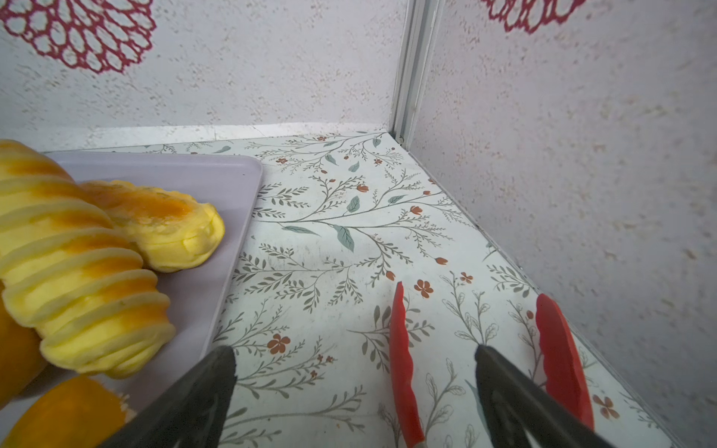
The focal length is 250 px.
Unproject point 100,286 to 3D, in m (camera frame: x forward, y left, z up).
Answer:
(0.130, 0.133, -0.033)

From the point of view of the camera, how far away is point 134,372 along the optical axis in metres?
0.141

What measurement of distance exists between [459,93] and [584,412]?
1.196ft

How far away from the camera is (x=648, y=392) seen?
21.3cm

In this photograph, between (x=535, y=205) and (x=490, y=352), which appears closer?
(x=490, y=352)

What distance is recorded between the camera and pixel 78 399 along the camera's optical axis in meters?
0.110

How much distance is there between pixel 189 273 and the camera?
0.694 ft

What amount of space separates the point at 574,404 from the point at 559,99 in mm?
250

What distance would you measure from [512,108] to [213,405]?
0.367 m

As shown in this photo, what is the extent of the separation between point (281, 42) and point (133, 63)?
8.06 inches

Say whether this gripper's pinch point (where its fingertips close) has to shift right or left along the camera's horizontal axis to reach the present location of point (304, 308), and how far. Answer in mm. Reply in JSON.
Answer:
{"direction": "left", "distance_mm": 41}

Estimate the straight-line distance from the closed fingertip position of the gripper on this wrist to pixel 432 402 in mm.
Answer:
104

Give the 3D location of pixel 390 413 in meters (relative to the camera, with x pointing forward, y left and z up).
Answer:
(0.157, -0.022, -0.114)

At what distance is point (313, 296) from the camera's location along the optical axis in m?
0.211

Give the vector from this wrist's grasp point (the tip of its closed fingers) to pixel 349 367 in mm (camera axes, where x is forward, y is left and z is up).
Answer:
(79, 4, -47)

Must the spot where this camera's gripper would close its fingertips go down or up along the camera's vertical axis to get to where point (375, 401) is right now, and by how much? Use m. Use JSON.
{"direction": "down", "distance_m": 0.060}

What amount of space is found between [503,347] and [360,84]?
17.04 inches

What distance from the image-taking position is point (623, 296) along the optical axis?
0.733ft

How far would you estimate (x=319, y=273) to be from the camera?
229 millimetres

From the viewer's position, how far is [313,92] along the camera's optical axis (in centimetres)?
44.4

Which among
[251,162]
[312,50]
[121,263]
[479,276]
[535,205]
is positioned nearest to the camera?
[121,263]

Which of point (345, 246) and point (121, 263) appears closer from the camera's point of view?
point (121, 263)

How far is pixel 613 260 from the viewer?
8.96 inches

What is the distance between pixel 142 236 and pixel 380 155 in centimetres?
31.1

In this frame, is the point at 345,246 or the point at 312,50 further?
the point at 312,50

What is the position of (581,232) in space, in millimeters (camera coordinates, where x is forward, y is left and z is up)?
(249, -224, -13)

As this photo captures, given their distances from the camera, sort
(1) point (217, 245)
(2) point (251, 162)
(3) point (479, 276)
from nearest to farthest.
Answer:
(1) point (217, 245) < (3) point (479, 276) < (2) point (251, 162)
